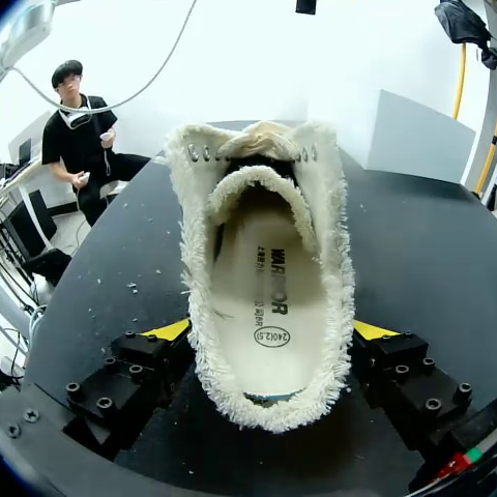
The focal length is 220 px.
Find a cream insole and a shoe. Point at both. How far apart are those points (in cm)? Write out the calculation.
Cream insole: pixel (268, 285), depth ≈ 12.0 cm
Shoe: pixel (262, 238), depth ≈ 13.6 cm
Gap in the image plane ≈ 2.6 cm
Depth gap = 13.6 - 12.0 = 1.6 cm
Total distance = √(gap in the image plane² + depth gap²) = √(2.6² + 1.6²) = 3.1 cm
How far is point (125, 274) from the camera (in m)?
0.149
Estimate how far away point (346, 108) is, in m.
0.341
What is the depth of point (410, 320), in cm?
12.9
